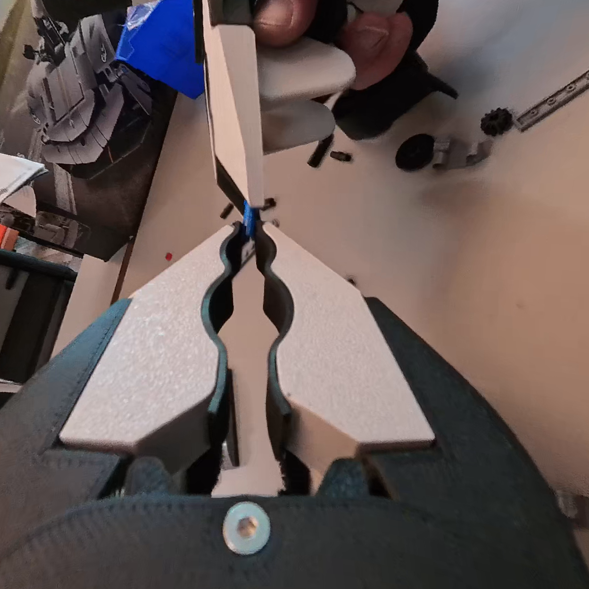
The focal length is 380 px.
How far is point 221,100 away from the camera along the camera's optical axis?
5.12 inches

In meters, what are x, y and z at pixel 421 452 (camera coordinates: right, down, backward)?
(0.020, 0.025, -0.068)

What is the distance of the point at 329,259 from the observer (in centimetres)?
25.2

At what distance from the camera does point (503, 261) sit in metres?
0.19

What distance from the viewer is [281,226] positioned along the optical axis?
0.951 ft

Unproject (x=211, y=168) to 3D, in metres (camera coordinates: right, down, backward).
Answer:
(-0.091, -0.137, -0.386)

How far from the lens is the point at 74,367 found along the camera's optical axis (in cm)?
7.3

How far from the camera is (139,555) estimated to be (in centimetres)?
4.8

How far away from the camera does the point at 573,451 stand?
0.16m

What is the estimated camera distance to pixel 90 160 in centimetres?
42.0

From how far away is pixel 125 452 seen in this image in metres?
0.06

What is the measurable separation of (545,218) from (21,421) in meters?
0.20

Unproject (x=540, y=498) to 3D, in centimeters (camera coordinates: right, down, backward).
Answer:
(3.5, 2.9, -6.4)
